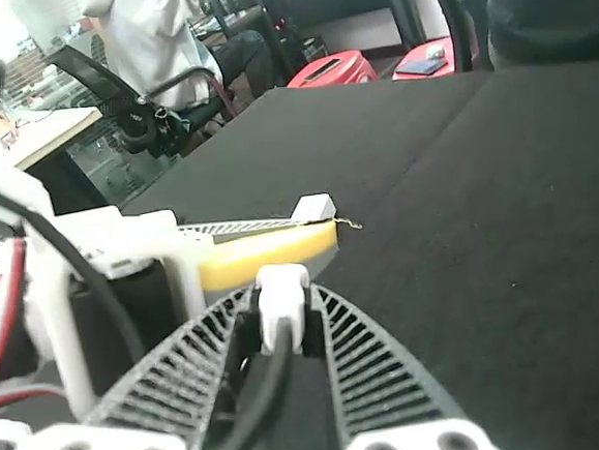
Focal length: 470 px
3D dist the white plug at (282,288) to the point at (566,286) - 194 millimeters
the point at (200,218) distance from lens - 497 millimeters
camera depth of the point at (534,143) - 346 millimeters
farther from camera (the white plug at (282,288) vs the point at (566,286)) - the point at (566,286)
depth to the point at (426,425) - 79 millimeters
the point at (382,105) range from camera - 504 millimeters
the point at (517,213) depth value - 303 millimeters
